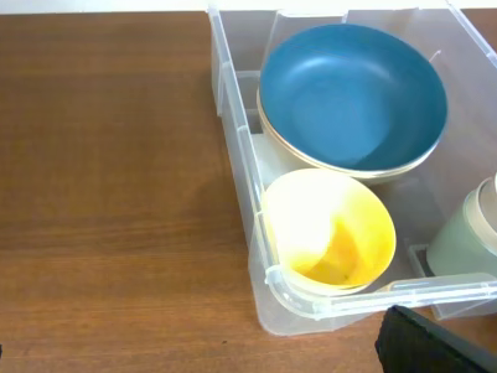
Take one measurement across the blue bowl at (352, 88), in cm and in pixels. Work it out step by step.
Physical size ≈ 20.2 cm
Edge pixels: (260, 79), (445, 116)
Size in pixels = sqrt((445 - 260)^2 + (116 - 79)^2) = 189 px
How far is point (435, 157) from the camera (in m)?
0.477
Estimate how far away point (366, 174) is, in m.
0.399
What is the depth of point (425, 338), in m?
0.078
